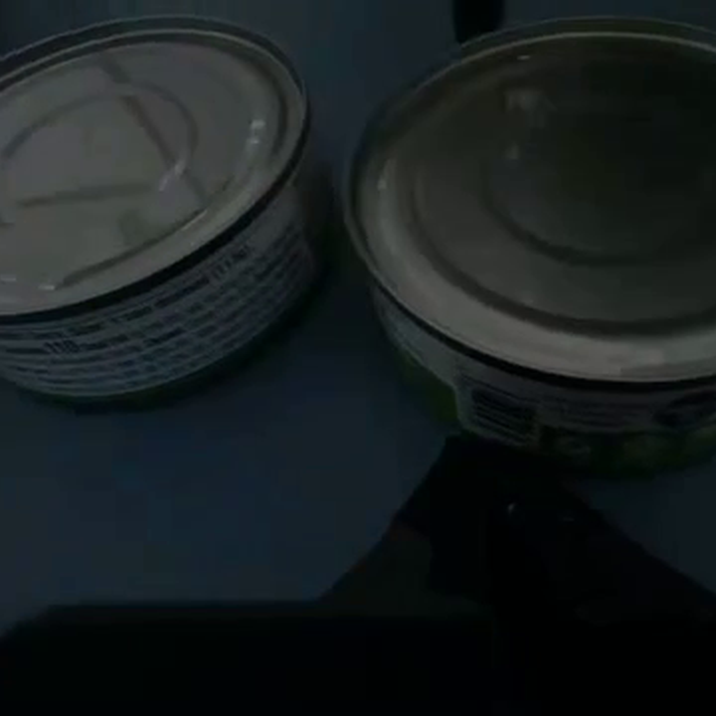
Input: If an object sitting exactly at the photo's centre swapped places with the lid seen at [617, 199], which way would the lid move, left or right?
A. right
B. left
Output: B. left
Input: On which side should I place a label so it sits over the lid, left or right?
A. left
B. right
Output: B. right
